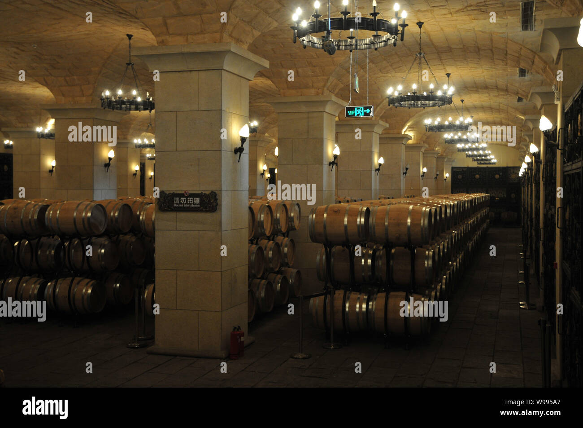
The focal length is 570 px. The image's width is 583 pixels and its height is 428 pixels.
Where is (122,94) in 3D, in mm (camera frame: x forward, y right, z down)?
(14078, -4178, -2944)

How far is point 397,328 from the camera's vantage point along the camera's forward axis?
7.92m

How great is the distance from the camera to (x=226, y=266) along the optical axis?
768cm

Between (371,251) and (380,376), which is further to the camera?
(371,251)

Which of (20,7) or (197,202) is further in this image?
(20,7)

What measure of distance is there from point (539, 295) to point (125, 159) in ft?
65.1

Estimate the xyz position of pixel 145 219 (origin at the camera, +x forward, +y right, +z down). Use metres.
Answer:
(9.95, -2.55, 0.09)

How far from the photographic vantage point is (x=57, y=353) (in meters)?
7.77

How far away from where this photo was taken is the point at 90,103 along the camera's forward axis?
13.3 metres

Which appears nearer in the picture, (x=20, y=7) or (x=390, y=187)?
(x=20, y=7)

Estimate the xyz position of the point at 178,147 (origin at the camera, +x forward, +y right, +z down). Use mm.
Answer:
(7738, -1530, -906)

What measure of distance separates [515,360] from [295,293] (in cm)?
464

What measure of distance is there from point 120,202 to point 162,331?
3.32 m

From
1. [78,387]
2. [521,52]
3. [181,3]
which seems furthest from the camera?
[521,52]

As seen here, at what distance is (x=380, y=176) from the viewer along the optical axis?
74.3 ft

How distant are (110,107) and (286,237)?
5502 mm

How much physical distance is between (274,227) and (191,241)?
10.2ft

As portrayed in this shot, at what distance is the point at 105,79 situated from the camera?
13789mm

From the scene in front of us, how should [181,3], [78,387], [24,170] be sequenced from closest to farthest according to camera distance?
1. [78,387]
2. [181,3]
3. [24,170]

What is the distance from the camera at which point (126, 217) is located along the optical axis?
10203 millimetres

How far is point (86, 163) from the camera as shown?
44.4 feet

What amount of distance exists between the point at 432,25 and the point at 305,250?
18.0 feet

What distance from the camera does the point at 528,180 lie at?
1967cm
